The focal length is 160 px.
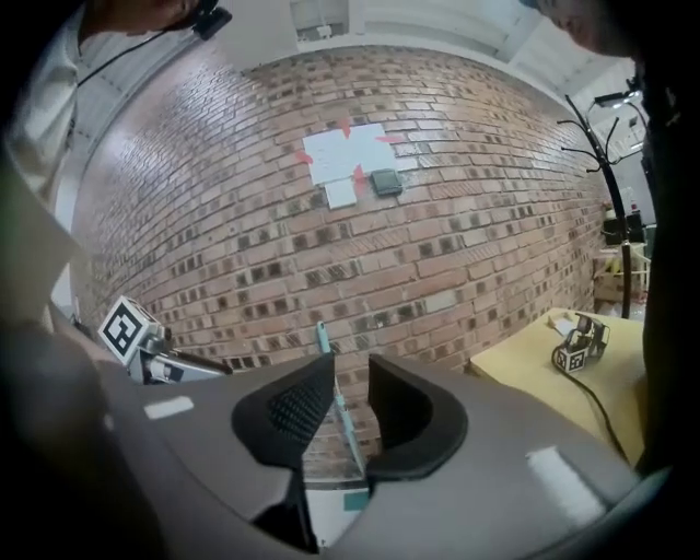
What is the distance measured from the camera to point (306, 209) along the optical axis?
1.665 feet

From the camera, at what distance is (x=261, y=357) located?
0.52 m

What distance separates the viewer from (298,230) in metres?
0.51

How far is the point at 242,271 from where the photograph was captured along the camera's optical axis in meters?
0.52

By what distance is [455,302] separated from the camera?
0.51 metres

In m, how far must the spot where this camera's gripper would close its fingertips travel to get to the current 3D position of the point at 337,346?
0.45

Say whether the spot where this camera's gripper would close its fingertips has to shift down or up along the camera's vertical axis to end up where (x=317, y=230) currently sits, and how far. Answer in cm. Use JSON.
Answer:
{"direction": "up", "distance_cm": 19.3}

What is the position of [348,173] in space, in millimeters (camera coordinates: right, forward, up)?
(-8, 504, 338)

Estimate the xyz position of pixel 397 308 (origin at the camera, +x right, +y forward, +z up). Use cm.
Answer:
(15.0, 51.4, -11.2)

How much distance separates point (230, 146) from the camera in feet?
1.65

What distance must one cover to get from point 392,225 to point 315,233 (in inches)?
9.65

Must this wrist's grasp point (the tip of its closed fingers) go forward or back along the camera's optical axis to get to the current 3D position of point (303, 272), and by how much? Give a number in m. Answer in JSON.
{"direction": "forward", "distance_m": 0.408}

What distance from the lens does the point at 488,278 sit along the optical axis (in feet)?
1.67

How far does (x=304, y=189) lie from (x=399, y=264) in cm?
39.8

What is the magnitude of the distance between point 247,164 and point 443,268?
2.665 ft

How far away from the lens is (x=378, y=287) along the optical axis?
51.3cm

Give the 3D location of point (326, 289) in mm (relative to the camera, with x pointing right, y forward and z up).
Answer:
(-77, 514, -48)

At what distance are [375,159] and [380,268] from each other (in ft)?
1.25

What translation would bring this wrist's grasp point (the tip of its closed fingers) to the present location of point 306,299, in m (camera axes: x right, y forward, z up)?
(-0.134, 0.410, -0.027)

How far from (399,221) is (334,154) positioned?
1.077ft

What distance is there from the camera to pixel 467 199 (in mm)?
503

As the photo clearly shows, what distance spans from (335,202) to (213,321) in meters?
0.63
